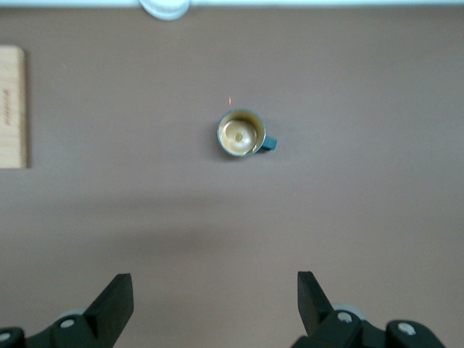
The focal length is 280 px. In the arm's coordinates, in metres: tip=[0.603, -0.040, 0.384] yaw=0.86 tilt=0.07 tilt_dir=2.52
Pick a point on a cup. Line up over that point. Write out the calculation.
Cup: at (242, 137)
Where the gripper would land: (228, 194)
Error right in the image ≈ 0.030 m
Error up in the image ≈ 0.115 m
Image right, in the arm's axes = (cos(yaw), sin(yaw)) = (cos(0.86), sin(0.86)) = (0.652, 0.758)
Image up, in the arm's axes = (-sin(yaw), cos(yaw)) = (-0.758, 0.652)
Move = error right × image right + error up × image up = 0.030 × (0.652, 0.758) + 0.115 × (-0.758, 0.652) = (-0.068, 0.098) m
Target = tip + move = (0.603, -0.040) + (-0.068, 0.098) = (0.535, 0.058) m
Length of the move = √((-0.068)² + 0.098²) = 0.119 m
Lined up before moving (within 0.02 m)? 0.119 ≥ 0.02, so no
